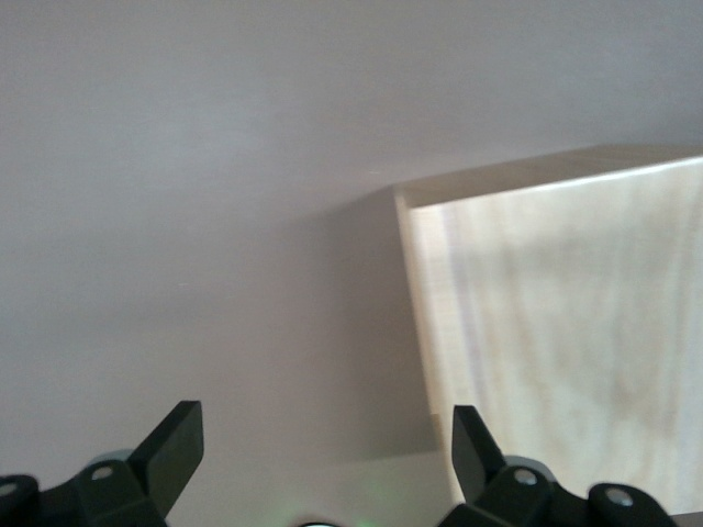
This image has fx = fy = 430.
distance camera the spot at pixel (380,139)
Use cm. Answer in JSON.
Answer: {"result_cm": 52.6}
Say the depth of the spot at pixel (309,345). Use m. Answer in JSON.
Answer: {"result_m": 0.605}
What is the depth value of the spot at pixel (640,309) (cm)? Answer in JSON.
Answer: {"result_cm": 35.6}
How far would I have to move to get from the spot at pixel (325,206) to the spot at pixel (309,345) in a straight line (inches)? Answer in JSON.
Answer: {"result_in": 7.8}
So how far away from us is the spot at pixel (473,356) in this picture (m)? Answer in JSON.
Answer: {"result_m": 0.371}
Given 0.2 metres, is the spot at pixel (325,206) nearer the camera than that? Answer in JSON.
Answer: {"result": false}
